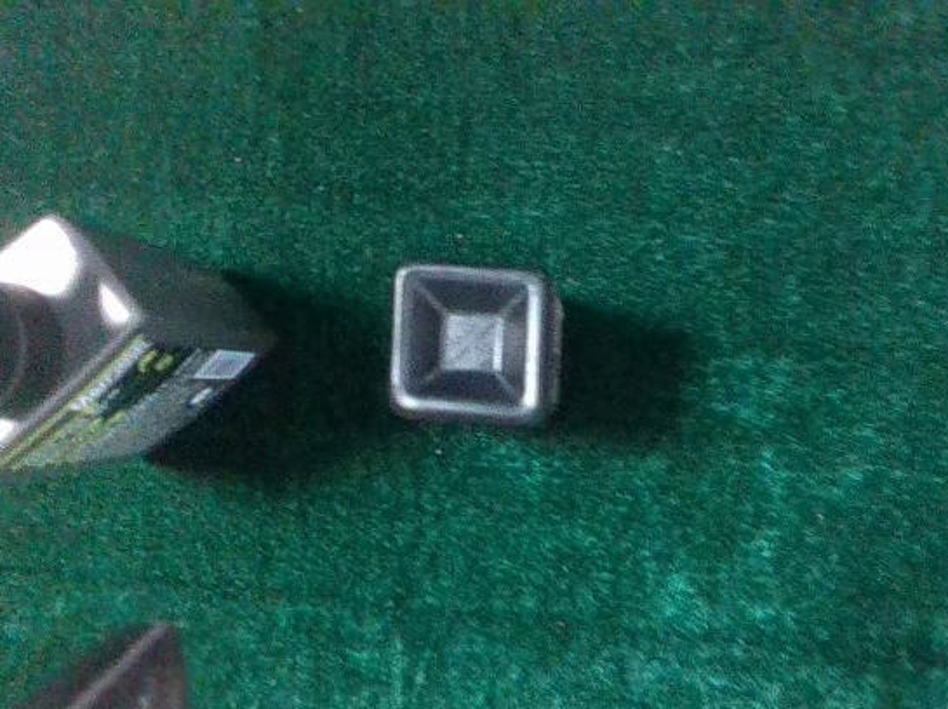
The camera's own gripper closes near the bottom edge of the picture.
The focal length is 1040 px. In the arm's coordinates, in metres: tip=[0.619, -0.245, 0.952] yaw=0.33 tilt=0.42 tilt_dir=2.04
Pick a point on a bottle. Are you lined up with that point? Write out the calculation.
Bottle: pixel (105, 348)
Spot straight below the gripper: (606, 529)
Gap right in the image ≈ -0.117 m
Gap up in the image ≈ 0.052 m
Image right, in the arm's axes = (cos(yaw), sin(yaw)) = (cos(0.33), sin(0.33)) = (0.946, 0.324)
Image up, in the arm's axes = (-sin(yaw), cos(yaw)) = (-0.324, 0.946)
Move = gap right × image right + gap up × image up = -0.117 × (0.946, 0.324) + 0.052 × (-0.324, 0.946) = (-0.128, 0.011) m
Target = tip + move = (0.619, -0.245) + (-0.128, 0.011) = (0.491, -0.234) m
Distance to move = √((-0.128)² + 0.011²) = 0.128 m
Lined up (within 0.02 m)? 0.128 ≥ 0.02, so no
